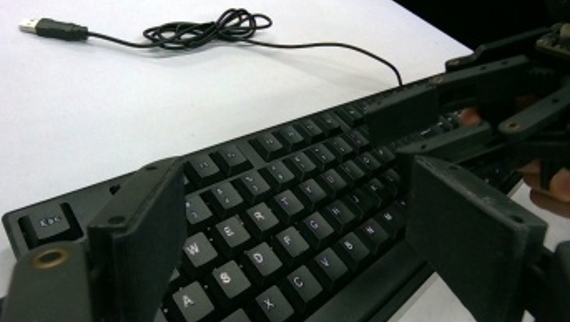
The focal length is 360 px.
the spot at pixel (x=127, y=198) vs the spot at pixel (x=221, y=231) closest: The spot at pixel (x=127, y=198).
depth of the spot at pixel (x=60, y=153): 19 cm.
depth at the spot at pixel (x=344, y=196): 21 cm.
